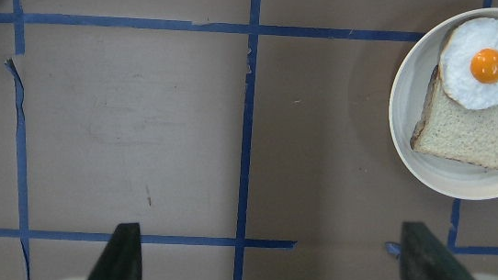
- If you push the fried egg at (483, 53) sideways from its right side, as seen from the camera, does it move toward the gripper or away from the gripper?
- toward the gripper
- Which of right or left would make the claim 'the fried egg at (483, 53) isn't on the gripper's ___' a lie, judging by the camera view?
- right
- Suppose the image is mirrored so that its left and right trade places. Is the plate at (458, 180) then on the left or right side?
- left
